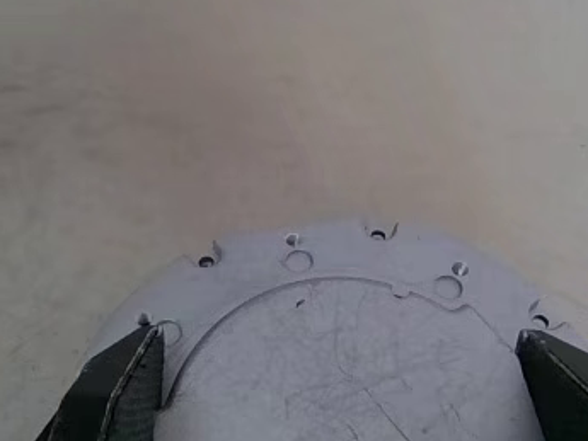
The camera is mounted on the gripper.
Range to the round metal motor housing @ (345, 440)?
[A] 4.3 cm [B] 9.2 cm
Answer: B
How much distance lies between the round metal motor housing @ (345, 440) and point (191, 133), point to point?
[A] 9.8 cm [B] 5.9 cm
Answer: A
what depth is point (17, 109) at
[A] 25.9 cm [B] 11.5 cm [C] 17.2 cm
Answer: C
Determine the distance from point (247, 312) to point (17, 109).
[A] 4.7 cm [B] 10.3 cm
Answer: B
